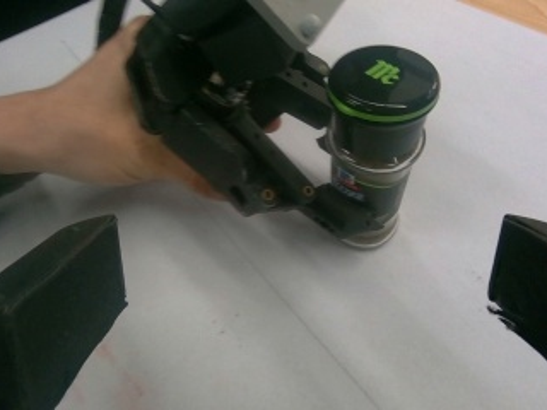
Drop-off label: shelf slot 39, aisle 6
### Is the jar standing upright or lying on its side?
The jar is standing upright.

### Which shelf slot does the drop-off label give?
Shelf slot 39

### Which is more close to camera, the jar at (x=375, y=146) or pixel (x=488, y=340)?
The jar at (x=375, y=146)

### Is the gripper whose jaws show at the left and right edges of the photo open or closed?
That gripper is open.

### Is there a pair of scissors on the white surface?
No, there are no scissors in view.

